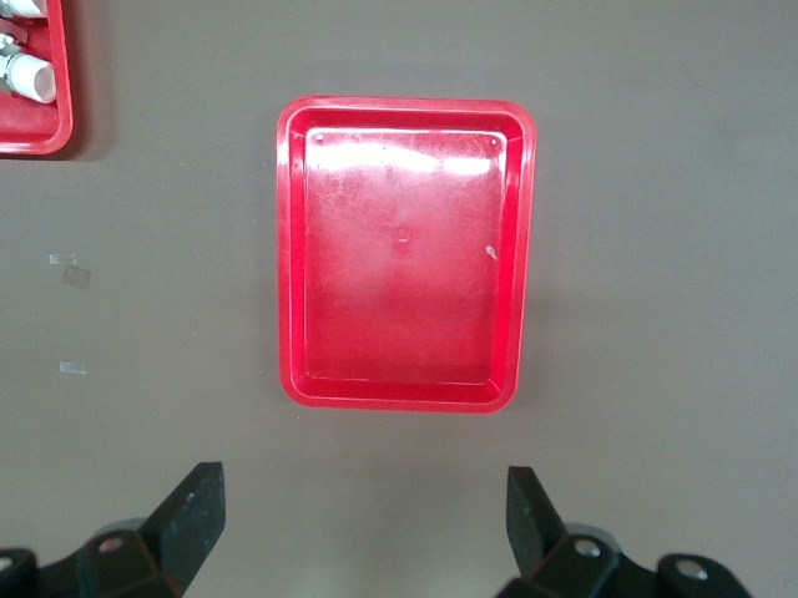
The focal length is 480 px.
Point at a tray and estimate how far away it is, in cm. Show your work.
Pixel: (405, 193)
Endpoints: (396, 409), (407, 99)
Span in the image = √((407 − 396)² + (409 − 99)²) = 310 px
Real span ≈ 33.1 cm
Distance from the camera = focal length × real span ÷ span in the image = 480 × 33.1 ÷ 310 = 51.3 cm
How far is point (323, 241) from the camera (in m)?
0.54
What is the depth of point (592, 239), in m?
0.53
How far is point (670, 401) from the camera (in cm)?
56.5
